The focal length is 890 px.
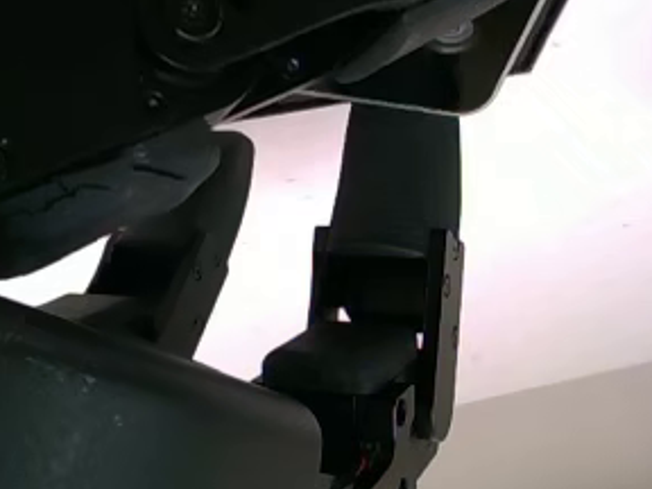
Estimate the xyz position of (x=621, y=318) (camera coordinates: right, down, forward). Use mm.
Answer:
(192, 47, 602)

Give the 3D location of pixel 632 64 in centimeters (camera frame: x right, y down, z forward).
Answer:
(9.9, -5.9, 29.1)

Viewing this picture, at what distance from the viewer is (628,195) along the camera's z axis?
0.40 m

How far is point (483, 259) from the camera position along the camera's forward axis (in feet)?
1.40

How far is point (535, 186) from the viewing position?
1.192 feet

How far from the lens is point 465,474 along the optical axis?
3.391 ft

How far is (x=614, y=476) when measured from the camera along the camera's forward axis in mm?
1043

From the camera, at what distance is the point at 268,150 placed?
27.7 centimetres

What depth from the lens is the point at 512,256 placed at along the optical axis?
43.5 cm

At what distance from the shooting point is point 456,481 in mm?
1031

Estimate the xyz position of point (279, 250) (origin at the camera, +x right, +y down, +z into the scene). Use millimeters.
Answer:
(-19, 2, 351)

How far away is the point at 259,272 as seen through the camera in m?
0.37
